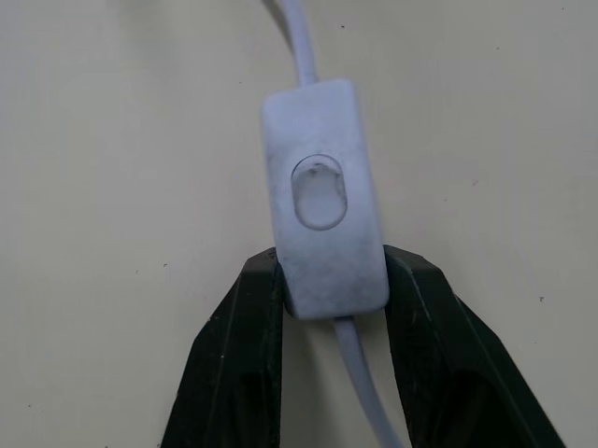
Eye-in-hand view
<question>Check which of the spot at (303, 319) and the spot at (263, 21) is farther from the camera.</question>
<answer>The spot at (263, 21).</answer>
<question>Camera distance of the switch at (322, 197)?</question>
<answer>8.3 cm.</answer>
<question>Find the real distance, not the image one, between the switch at (322, 197) and the spot at (263, 21).</question>
<answer>7.3 cm.</answer>
<question>Find the depth of the spot at (131, 285).</question>
<answer>10.5 cm.</answer>
<question>Please compare the spot at (485, 338) and the spot at (337, 105) and say which is nearer to the camera.</question>
<answer>The spot at (485, 338).</answer>
<question>what is distance of the spot at (424, 425) to the camera</question>
<answer>6.6 cm.</answer>
<question>Need depth of the spot at (491, 360) from the camera.</question>
<answer>6.0 cm.</answer>
